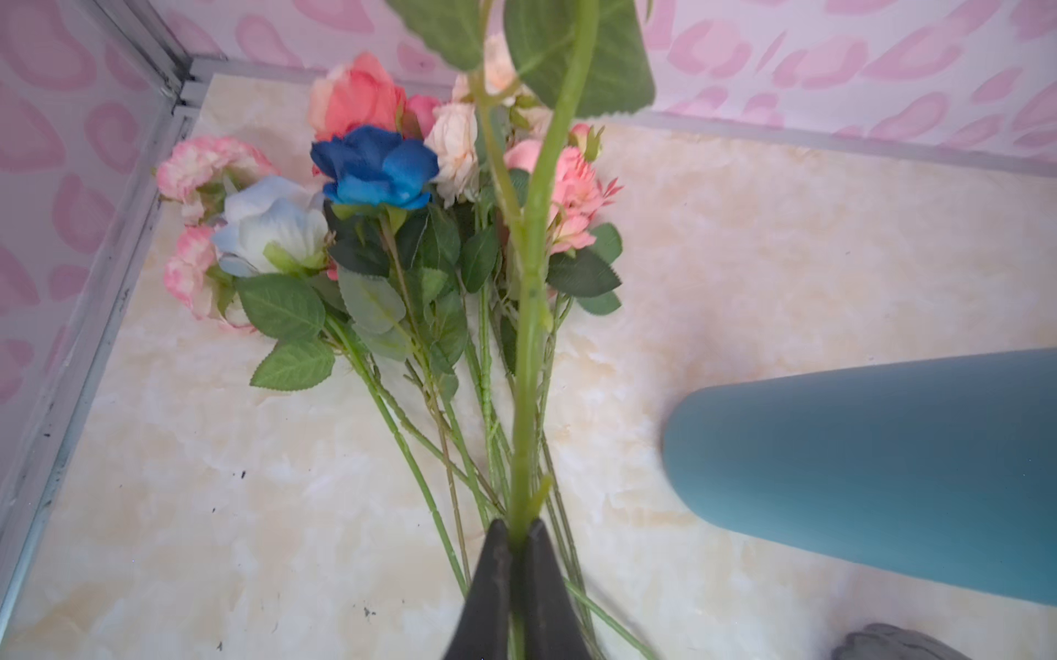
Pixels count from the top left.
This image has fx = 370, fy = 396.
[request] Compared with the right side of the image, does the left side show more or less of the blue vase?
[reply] less
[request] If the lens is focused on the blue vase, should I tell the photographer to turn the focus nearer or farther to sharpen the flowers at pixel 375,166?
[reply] farther
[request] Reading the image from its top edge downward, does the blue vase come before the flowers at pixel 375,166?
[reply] no
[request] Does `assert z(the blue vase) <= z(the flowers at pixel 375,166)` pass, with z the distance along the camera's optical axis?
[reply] yes
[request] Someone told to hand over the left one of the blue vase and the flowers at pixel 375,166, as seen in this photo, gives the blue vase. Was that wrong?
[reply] yes
